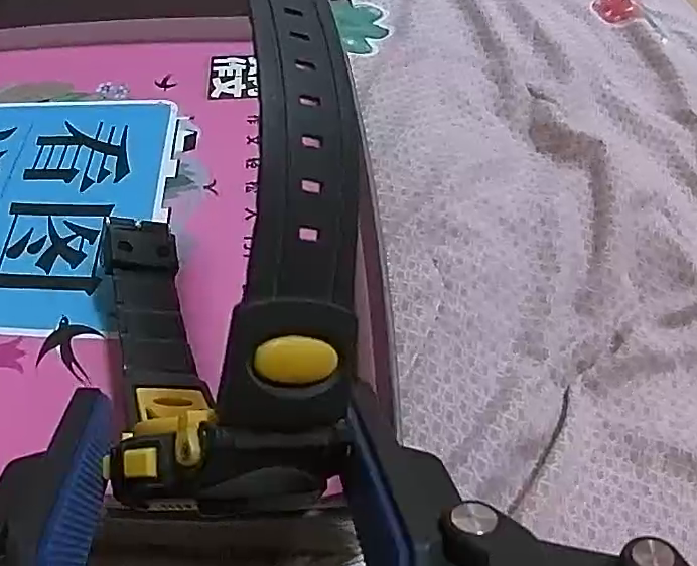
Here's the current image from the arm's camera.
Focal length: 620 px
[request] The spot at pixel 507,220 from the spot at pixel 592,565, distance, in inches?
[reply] 6.3 inches
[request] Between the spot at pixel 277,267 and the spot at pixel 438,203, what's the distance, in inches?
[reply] 5.2 inches
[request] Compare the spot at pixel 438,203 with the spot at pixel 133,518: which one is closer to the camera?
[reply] The spot at pixel 133,518
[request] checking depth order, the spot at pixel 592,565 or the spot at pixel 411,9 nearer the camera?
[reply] The spot at pixel 592,565
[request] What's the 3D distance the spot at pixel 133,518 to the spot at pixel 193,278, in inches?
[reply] 3.3 inches
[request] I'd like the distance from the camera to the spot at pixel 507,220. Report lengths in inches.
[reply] 8.8 inches
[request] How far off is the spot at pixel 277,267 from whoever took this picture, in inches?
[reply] 4.0 inches
